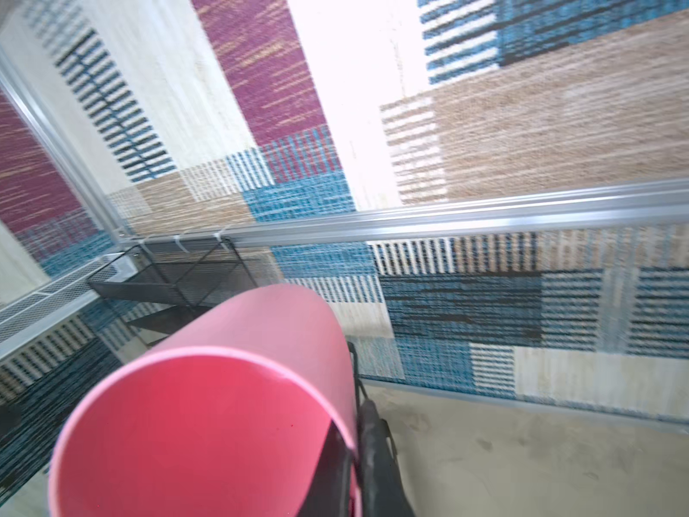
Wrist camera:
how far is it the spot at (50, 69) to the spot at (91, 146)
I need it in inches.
It comes to 5.1 in.
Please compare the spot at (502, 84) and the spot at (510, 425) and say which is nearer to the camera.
I'd say the spot at (502, 84).
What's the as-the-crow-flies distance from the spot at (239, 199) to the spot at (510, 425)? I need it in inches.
Around 23.8 in, point to point.
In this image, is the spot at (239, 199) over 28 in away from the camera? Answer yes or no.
No.
